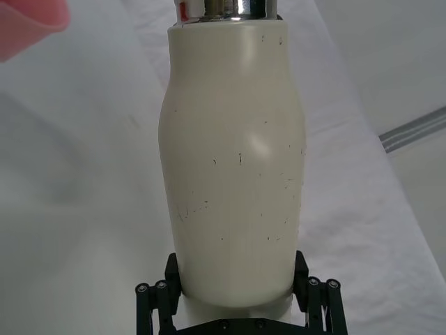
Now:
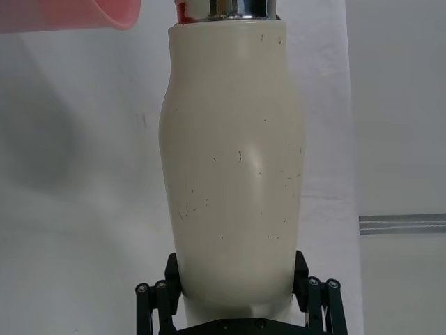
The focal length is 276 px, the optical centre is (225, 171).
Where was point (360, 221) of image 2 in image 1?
[383, 140]
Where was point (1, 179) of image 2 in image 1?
[26, 200]
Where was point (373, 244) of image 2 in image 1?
[406, 156]
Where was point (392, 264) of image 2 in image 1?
[433, 167]
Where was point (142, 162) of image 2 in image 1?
[148, 158]
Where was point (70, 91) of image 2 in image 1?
[55, 114]
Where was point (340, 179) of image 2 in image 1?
[343, 104]
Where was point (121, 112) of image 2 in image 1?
[110, 119]
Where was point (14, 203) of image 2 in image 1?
[45, 216]
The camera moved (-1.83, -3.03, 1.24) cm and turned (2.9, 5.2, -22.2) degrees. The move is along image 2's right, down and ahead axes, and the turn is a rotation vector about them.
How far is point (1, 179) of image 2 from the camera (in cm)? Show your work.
In image 1: (26, 200)
Lens distortion: small
With the camera's turn undone = (26, 200) rotated by (-2.9, -5.2, 22.2) degrees = (-13, 128)
Parallax in y = 128 - 179 = -51 px
Pixels from centre = 128 - 171 = -43 px
Depth = (focal length * move down - pixels from centre * move ahead) / parallax = (276 * (-3.03) - (-43) * 1.24) / (-51) = (-836.28 - (-53.32)) / (-51) = -782.96 / (-51) = 15.4 cm
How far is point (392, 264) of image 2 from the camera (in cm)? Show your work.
In image 1: (433, 167)
Lens distortion: small
With the camera's turn undone = (433, 167) rotated by (-2.9, -5.2, 22.2) degrees = (383, 251)
Parallax in y = 251 - 264 = -13 px
Pixels from centre = 251 - 171 = 80 px
Depth = (focal length * move down - pixels from centre * move ahead) / parallax = (276 * (-3.03) - 80 * 1.24) / (-13) = (-836.28 - 99.2) / (-13) = -935.48 / (-13) = 72.0 cm
